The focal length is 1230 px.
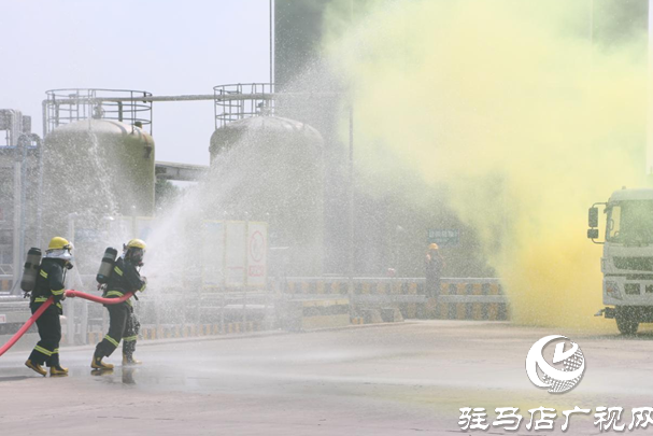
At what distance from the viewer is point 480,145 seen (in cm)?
3265

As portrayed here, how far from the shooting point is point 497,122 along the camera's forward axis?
3221 cm

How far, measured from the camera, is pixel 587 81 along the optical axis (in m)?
31.3

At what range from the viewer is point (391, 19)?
3564cm

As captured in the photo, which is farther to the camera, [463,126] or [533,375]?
[463,126]

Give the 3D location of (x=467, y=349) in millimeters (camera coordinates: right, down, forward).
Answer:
(2287, 2130, 19960)

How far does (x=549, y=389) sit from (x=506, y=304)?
1758 centimetres

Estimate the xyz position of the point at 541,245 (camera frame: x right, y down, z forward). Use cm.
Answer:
(520, 68, 2974)

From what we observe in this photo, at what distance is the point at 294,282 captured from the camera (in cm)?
3366

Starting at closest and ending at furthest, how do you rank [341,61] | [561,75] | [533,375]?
[533,375]
[561,75]
[341,61]

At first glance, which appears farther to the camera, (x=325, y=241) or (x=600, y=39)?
(x=325, y=241)

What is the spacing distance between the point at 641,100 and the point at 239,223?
11213 millimetres

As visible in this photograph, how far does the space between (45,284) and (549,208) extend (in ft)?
57.4

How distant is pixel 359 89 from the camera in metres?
37.4

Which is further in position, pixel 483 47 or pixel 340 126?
pixel 340 126

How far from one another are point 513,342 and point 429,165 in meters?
14.9

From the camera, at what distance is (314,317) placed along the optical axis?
2660 centimetres

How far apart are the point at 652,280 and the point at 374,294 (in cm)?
1050

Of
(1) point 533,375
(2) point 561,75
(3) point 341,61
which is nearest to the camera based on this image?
(1) point 533,375

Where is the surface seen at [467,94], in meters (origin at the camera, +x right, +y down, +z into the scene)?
(3.79, -3.33, 33.06)

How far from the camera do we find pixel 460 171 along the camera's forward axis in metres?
34.4

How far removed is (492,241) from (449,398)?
3059 centimetres

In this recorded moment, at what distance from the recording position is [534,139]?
31.4 m
